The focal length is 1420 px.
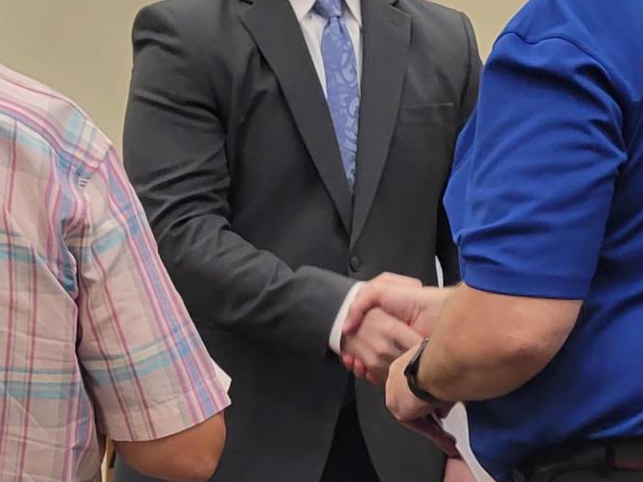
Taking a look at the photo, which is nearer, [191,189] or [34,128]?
[34,128]

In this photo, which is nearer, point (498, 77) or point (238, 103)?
point (498, 77)

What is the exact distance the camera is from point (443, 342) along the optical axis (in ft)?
4.45

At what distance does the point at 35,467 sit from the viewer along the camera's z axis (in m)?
1.16

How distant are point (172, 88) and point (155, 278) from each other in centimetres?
77

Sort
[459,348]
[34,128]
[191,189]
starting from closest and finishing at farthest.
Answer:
[34,128]
[459,348]
[191,189]

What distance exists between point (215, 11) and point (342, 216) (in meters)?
0.34

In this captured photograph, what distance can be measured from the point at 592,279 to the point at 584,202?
0.10 m

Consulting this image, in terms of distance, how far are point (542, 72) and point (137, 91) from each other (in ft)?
2.73

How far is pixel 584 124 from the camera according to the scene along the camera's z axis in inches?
49.0

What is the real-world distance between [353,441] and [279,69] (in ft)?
1.70

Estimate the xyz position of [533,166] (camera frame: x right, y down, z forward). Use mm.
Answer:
(188, -67, 1260)

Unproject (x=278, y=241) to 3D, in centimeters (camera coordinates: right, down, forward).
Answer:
(-6, 0, 193)

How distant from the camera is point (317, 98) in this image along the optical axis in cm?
193

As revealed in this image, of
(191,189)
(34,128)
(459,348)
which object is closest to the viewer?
(34,128)

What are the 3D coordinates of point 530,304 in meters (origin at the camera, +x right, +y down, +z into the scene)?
(0.19, 0.06, 1.27)

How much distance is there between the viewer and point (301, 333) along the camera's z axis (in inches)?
72.4

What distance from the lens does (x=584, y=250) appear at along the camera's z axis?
126cm

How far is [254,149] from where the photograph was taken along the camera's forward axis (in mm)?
1920

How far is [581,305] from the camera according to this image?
51.0 inches

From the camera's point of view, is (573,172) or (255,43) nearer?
(573,172)

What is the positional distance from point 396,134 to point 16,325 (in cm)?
96

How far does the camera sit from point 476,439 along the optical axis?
4.69 feet
